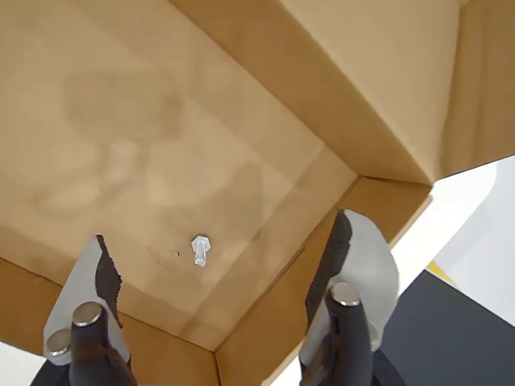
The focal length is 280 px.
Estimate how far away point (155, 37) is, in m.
0.162
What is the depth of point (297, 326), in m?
0.194
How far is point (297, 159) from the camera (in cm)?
20.5
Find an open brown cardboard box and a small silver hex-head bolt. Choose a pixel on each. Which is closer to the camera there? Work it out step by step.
Open brown cardboard box: at (51, 80), depth ~ 16.1 cm
Small silver hex-head bolt: at (199, 252), depth ~ 20.9 cm
Depths: 16.1 < 20.9
Answer: open brown cardboard box
